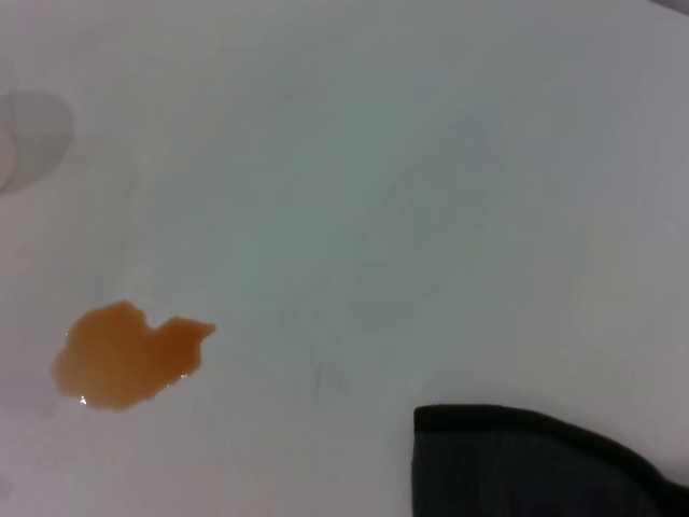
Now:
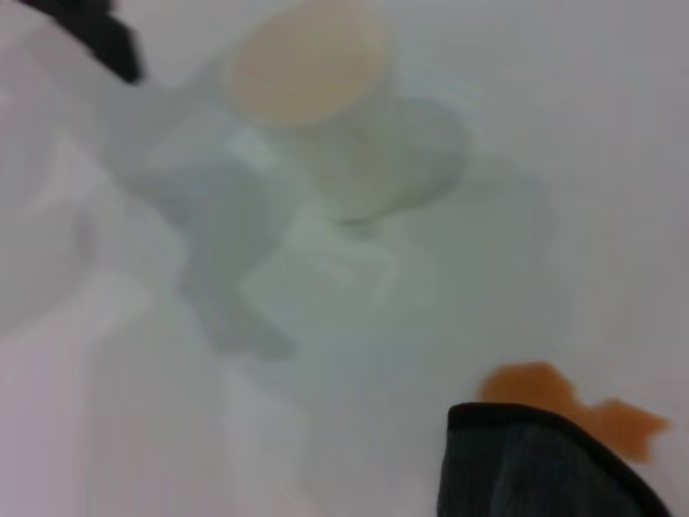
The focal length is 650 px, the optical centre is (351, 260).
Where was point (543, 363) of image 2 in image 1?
[121, 301]
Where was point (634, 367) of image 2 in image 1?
[192, 289]
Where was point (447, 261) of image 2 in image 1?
[47, 230]
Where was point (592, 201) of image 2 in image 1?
[170, 163]
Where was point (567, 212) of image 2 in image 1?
[151, 175]
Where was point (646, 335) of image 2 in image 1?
[203, 263]
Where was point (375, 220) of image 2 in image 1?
out of view
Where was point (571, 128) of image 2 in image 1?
[157, 105]
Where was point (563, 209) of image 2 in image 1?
[147, 172]
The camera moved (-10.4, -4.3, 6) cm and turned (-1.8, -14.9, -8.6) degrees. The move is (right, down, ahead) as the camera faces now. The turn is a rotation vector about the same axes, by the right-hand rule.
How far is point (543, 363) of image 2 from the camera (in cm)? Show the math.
In image 1: (121, 301)
Lens distortion: small
Corrected for the turn = (121, 301) rotated by (1.8, 14.9, 8.6) degrees = (297, 258)
Parallax in x = 297 − 543 = -246 px
Pixels from centre = 297 − 351 = -54 px
Depth = (focal length × move right − pixels from centre × move ahead) ÷ parallax = (650 × (-10.4) − (-54) × 6) ÷ (-246) = (-6760 − (-324)) ÷ (-246) = -6436 ÷ (-246) = 26.2 cm
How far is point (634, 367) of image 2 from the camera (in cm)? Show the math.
In image 1: (192, 289)
Lens distortion: small
Corrected for the turn = (192, 289) rotated by (1.8, 14.9, 8.6) degrees = (363, 257)
Parallax in x = 363 − 634 = -271 px
Pixels from centre = 363 − 351 = 12 px
Depth = (focal length × move right − pixels from centre × move ahead) ÷ parallax = (650 × (-10.4) − 12 × 6) ÷ (-271) = (-6760 − 72) ÷ (-271) = -6832 ÷ (-271) = 25.2 cm
